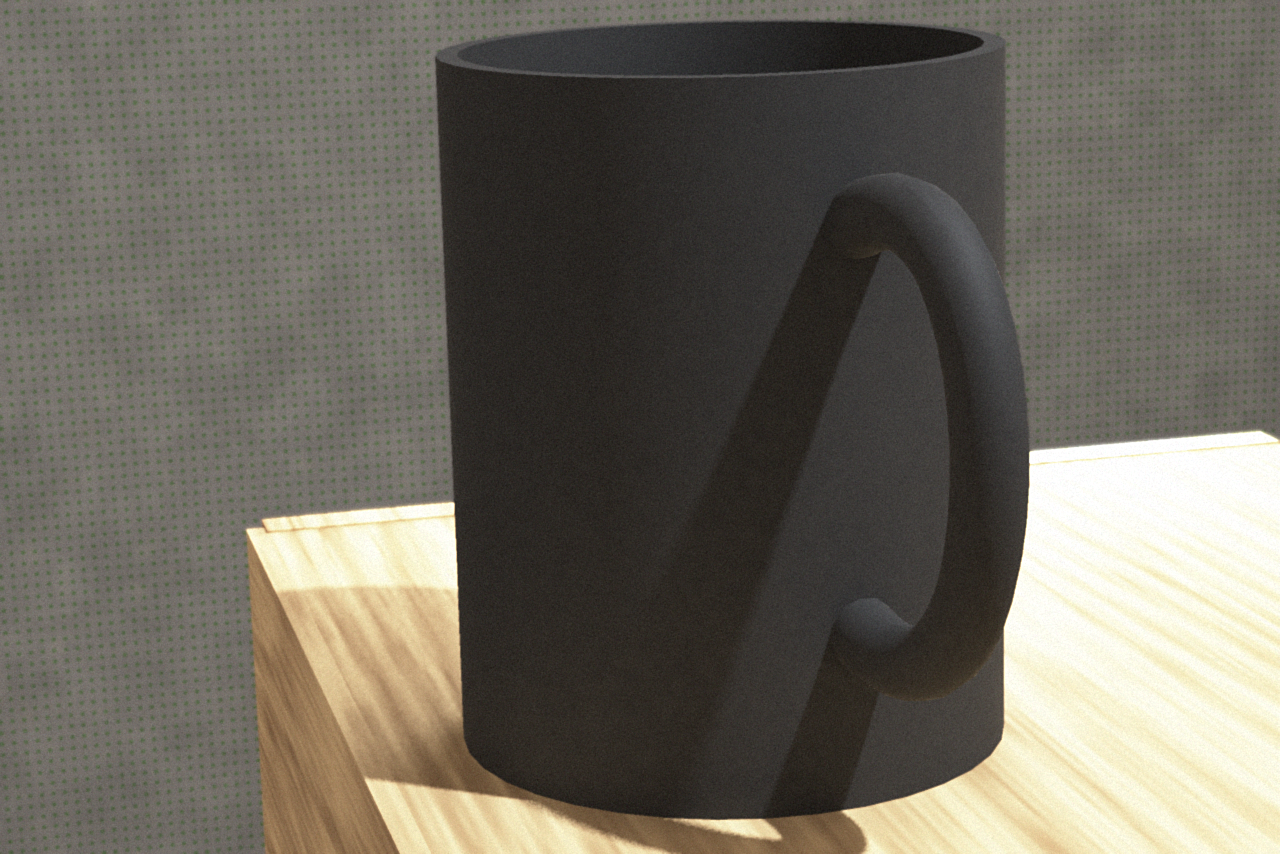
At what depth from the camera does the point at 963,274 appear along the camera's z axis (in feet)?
1.16

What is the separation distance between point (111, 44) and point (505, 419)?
2487 millimetres

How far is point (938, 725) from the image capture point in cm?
40.2

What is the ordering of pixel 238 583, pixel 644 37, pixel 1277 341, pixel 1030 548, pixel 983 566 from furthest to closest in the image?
pixel 1277 341 → pixel 238 583 → pixel 1030 548 → pixel 644 37 → pixel 983 566

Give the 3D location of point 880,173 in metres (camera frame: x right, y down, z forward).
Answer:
(0.031, -0.033, 0.379)

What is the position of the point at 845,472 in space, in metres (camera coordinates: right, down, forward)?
(0.027, 0.006, 0.385)

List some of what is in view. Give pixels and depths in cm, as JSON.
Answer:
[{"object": "mug", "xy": [731, 410], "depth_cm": 38.1}]

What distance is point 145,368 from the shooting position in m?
2.88

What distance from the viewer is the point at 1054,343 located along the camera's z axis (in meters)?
3.12

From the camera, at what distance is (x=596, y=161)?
0.38 metres

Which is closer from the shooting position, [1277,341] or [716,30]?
[716,30]

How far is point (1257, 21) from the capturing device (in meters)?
3.10

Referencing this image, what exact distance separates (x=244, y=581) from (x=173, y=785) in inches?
8.92

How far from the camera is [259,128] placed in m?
2.86

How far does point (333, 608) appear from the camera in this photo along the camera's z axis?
49.7 centimetres

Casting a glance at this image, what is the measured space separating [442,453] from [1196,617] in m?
2.52

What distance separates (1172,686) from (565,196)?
132 mm
